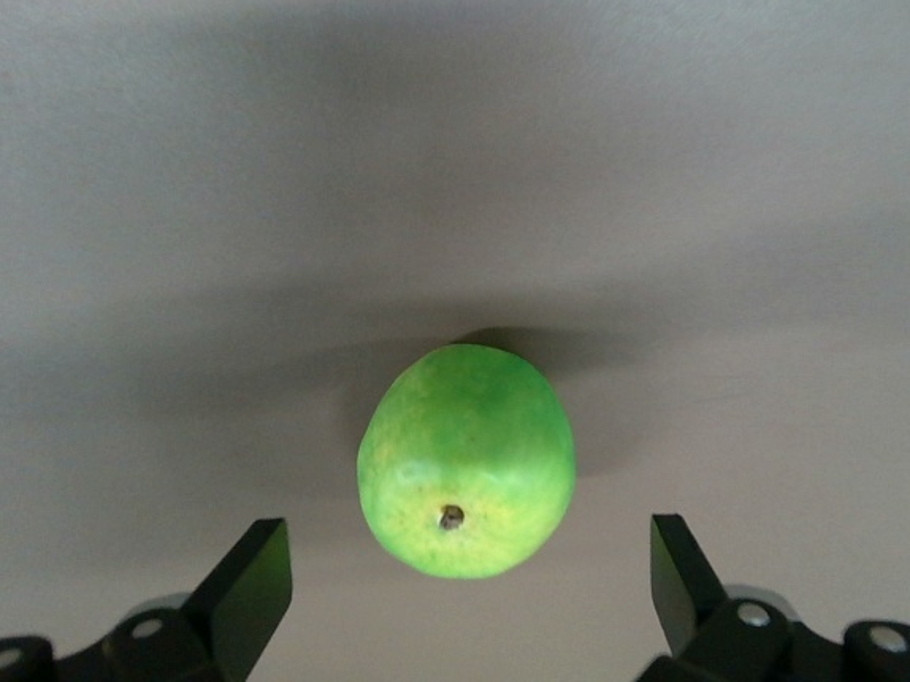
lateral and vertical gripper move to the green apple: left by 0.3 centimeters, then up by 0.8 centimeters
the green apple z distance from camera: 20.0 centimeters
